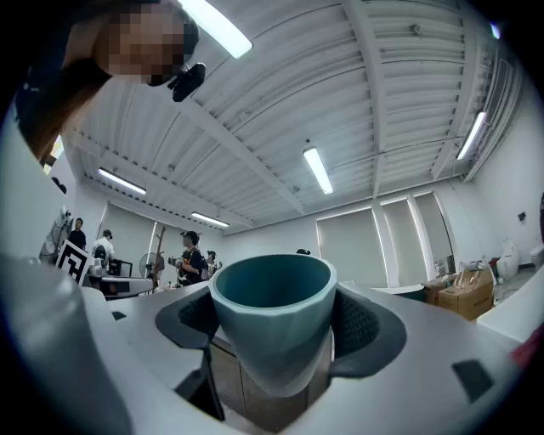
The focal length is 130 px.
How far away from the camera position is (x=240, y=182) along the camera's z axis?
2821 millimetres

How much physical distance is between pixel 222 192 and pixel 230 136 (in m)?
1.713

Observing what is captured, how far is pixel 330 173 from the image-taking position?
2581 millimetres

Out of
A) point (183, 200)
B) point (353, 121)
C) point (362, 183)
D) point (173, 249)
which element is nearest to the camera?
point (353, 121)

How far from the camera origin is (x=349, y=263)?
10.096 feet

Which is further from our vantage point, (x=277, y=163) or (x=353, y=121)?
(x=277, y=163)

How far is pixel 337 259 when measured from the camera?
3284 mm

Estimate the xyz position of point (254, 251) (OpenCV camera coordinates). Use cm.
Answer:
(-73.2, 130.4, 483.3)

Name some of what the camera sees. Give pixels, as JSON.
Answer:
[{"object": "teal cup", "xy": [270, 310]}]

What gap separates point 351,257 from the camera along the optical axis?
3100mm

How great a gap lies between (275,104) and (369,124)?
147.1 cm

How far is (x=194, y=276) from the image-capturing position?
1854mm

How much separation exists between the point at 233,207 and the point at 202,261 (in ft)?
7.259

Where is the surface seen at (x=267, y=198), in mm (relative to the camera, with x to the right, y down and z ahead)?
(-169, -523, 3476)

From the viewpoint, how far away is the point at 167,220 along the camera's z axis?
4050 millimetres

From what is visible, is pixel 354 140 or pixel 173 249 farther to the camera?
pixel 173 249

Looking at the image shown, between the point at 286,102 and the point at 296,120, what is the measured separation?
30.3 cm

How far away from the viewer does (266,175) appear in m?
2.401
